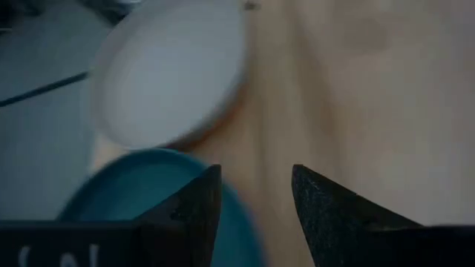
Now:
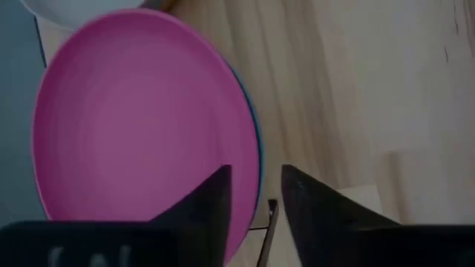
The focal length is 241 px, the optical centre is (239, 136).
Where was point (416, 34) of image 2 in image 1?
[459, 198]
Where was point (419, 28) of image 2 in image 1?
[461, 192]
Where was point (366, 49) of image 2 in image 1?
[399, 204]
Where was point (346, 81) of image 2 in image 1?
hidden
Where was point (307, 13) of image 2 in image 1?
[334, 157]
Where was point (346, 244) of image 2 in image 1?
on the gripper
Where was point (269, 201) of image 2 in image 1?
out of view
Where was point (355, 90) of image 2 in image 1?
hidden
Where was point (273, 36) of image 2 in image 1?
hidden
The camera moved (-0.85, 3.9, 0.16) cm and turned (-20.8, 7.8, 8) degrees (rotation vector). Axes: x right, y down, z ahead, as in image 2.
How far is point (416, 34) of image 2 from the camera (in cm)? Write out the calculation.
In image 1: (459, 198)
Lens distortion: small
With the camera's turn undone = (459, 198) rotated by (20.8, -7.8, -8) degrees = (404, 82)
Disparity in y = 82 − 34 = 48 px
Pixels from centre = 82 − 136 = -54 px
Depth = (focal length × move down − pixels from centre × move ahead) ÷ disparity = (241 × 3.9 − (-54) × 0.16) ÷ 48 = (939.9 − (-8.64)) ÷ 48 = 948.54 ÷ 48 = 19.8 cm
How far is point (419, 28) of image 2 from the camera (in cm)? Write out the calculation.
In image 1: (461, 192)
Lens distortion: small
With the camera's turn undone = (461, 192) rotated by (20.8, -7.8, -8) degrees = (407, 76)
Disparity in y = 76 − 28 = 48 px
Pixels from centre = 76 − 136 = -60 px
Depth = (focal length × move down − pixels from centre × move ahead) ÷ disparity = (241 × 3.9 − (-60) × 0.16) ÷ 48 = (939.9 − (-9.6)) ÷ 48 = 949.5 ÷ 48 = 19.8 cm
